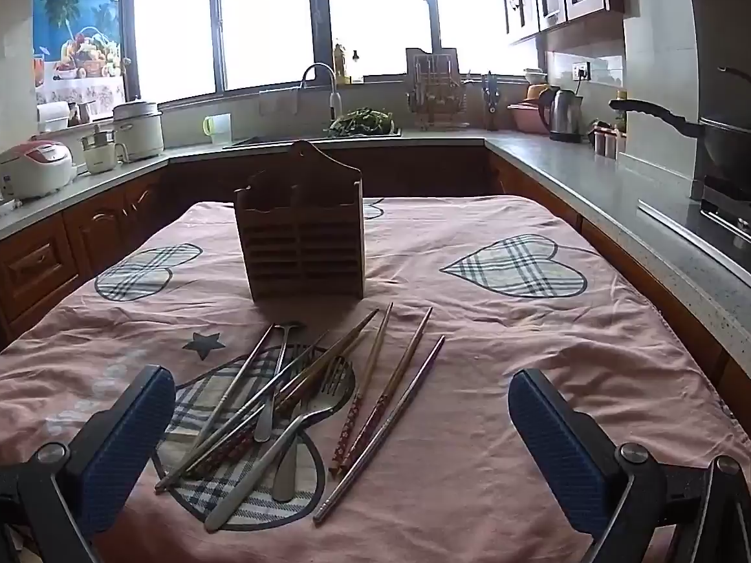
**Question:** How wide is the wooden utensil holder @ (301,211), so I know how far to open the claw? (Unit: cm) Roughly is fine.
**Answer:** 15 cm

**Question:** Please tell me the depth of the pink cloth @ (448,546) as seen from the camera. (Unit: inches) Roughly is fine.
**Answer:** 7 in

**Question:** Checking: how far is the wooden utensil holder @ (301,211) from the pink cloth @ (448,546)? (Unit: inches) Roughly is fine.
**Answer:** 14 in

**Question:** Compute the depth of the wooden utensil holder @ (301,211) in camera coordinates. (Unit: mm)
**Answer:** 448 mm

